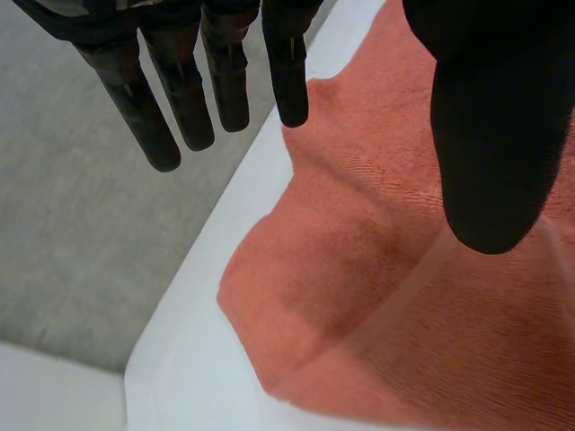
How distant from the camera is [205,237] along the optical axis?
1.954 ft

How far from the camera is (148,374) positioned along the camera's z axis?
0.49 m

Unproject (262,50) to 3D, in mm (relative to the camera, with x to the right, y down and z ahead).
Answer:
(-47, -309, 646)

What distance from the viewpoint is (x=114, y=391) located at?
53.1 centimetres

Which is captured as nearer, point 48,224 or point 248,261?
point 248,261

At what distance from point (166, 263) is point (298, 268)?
37.3cm

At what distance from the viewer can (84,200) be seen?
1.801 feet

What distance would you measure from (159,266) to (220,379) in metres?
0.33

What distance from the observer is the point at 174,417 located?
1.211 ft

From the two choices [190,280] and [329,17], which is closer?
[190,280]

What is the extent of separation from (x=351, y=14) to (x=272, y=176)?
31.6 cm

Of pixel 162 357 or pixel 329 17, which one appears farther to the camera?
pixel 329 17

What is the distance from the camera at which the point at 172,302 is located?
1.856 ft

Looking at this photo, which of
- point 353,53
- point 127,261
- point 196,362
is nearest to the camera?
point 196,362

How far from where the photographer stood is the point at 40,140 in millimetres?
512

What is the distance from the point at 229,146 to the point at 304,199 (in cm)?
31.0

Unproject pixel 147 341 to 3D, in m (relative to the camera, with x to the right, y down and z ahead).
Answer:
(-0.229, 0.201, 0.570)

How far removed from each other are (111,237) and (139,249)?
0.156 feet

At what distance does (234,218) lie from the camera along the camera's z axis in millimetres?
526

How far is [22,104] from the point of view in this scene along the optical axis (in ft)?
1.63

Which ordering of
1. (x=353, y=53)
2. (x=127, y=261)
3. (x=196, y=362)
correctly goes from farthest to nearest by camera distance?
(x=127, y=261), (x=353, y=53), (x=196, y=362)

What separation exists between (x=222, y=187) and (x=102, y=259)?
0.761 feet

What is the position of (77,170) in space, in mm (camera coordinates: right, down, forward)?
(-324, -75, 539)
